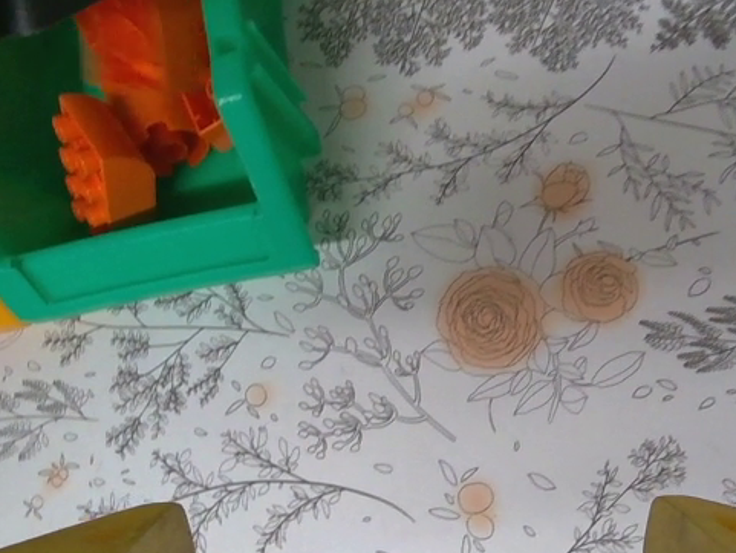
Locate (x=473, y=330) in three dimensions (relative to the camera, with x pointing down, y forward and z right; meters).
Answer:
(0.020, 0.221, 0.040)

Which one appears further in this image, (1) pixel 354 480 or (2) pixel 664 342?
(1) pixel 354 480

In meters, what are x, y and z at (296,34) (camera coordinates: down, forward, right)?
(-0.105, 0.266, -0.031)

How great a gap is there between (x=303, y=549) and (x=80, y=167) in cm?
16.5

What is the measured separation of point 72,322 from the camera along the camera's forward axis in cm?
27.0

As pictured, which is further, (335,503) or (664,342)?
(335,503)

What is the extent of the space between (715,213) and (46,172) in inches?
10.18

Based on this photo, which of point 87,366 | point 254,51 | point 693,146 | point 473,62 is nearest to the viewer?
point 254,51

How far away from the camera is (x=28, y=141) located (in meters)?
0.244

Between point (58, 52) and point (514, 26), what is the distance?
197 millimetres

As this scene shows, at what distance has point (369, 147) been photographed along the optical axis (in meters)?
0.246

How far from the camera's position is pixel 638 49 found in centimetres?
22.4

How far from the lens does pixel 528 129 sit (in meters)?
0.230

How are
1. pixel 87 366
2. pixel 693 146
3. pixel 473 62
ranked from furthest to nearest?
pixel 87 366
pixel 473 62
pixel 693 146

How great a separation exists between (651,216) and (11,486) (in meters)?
0.285

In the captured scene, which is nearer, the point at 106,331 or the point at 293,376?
the point at 293,376

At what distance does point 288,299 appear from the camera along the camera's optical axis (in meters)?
0.244

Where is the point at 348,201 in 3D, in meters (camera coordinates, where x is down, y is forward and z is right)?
(-0.030, 0.245, -0.008)

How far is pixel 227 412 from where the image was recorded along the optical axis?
0.242 meters

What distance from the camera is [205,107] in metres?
0.242

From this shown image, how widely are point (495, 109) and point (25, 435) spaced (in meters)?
0.242

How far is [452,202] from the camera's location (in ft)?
0.763

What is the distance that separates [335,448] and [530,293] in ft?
0.308
